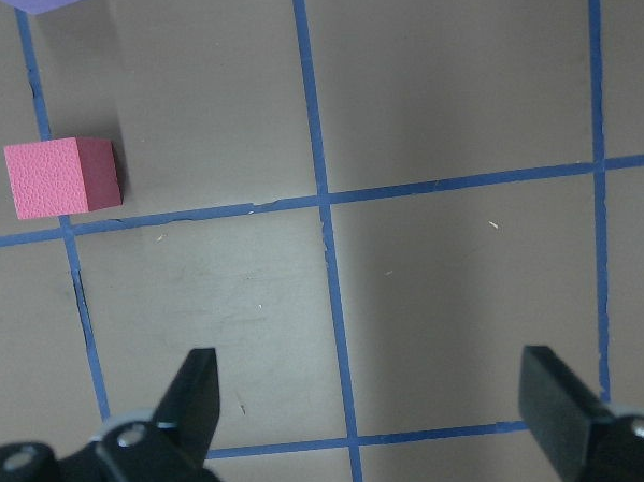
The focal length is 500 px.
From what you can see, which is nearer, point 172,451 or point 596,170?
point 172,451

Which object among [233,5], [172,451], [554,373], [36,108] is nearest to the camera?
[172,451]

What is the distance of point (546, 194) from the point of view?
433 millimetres

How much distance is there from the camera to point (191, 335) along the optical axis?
47.9cm

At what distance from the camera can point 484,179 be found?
0.434m

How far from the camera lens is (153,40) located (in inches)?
16.93

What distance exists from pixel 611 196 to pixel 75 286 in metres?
0.491

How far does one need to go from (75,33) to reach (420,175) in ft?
1.056

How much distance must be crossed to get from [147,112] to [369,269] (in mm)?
240

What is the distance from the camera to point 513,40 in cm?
41.1

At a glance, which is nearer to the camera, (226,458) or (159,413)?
(159,413)

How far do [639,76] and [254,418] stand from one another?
45.9 cm

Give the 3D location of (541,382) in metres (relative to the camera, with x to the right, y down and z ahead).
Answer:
(0.056, 0.036, 0.128)

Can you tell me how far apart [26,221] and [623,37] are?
0.545 meters

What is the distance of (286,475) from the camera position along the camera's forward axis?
0.500 m

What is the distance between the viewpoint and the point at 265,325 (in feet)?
1.550

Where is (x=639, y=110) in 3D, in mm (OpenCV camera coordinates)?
(267, -111, 415)

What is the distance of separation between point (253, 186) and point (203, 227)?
0.059 meters

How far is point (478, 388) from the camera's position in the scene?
0.470m

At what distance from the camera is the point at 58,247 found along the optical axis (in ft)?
1.544

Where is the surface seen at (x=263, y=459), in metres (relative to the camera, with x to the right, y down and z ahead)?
(-0.057, 0.216, 0.499)

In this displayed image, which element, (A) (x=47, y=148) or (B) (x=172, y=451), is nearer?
(B) (x=172, y=451)

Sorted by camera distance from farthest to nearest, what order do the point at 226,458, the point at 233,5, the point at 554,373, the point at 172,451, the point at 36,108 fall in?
the point at 226,458 → the point at 36,108 → the point at 233,5 → the point at 554,373 → the point at 172,451
